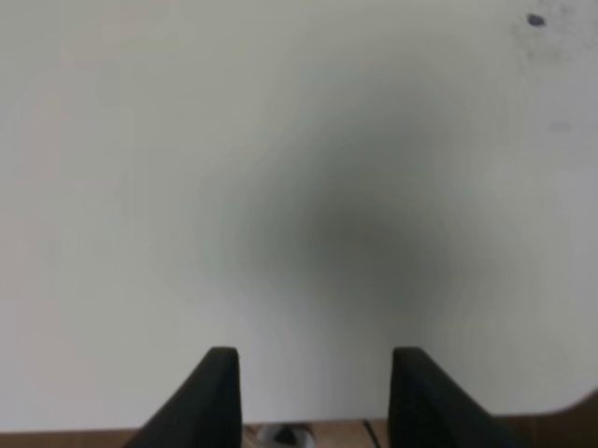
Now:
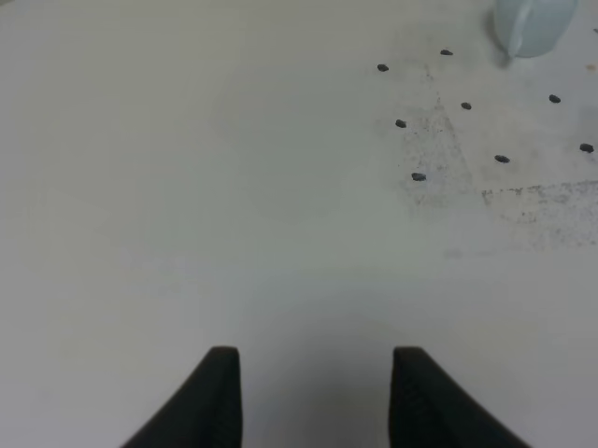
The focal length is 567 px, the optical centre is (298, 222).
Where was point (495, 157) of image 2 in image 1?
out of view
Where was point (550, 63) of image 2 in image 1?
out of view
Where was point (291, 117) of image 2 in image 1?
out of view
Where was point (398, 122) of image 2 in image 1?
out of view
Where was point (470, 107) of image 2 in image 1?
out of view
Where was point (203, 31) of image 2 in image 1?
out of view
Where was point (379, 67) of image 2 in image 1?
out of view
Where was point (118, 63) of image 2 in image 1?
out of view
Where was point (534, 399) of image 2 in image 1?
out of view
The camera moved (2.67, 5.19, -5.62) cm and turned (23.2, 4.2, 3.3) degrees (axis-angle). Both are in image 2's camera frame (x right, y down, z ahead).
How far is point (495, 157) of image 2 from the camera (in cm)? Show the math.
Match in image 1: out of view, so can't triangulate
Depth by eye: about 46.3 cm
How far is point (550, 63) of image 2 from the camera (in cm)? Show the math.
Match in image 1: out of view, so can't triangulate
Depth by eye: about 52.7 cm
